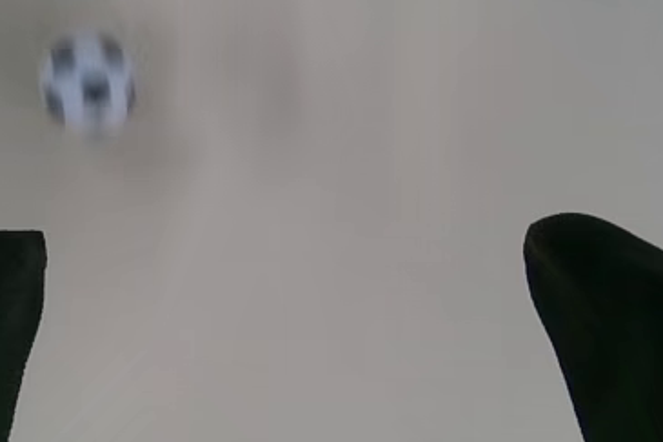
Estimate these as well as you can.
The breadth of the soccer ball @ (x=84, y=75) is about 2.2 centimeters.
